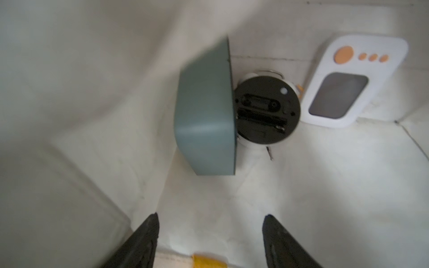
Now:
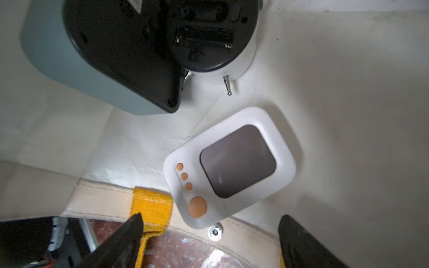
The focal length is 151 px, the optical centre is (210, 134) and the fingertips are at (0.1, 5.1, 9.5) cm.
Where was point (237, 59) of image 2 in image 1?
[287, 138]
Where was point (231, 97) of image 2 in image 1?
[270, 162]
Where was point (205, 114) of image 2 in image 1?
[246, 176]
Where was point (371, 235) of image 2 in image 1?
out of view
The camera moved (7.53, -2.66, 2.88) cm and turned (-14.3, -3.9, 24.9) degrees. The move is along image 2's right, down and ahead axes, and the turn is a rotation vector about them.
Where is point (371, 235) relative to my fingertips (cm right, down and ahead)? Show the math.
In image 1: out of view, so can't triangulate
Estimated depth ≈ 12.5 cm
Right of the camera ≈ 13.4 cm
Down from the camera ≈ 7.8 cm
Offset = (right, down, depth) - fingertips = (13.4, 7.8, 12.5) - (0.1, 5.1, 9.5) = (13.3, 2.7, 3.0) cm
Between the fingers? no
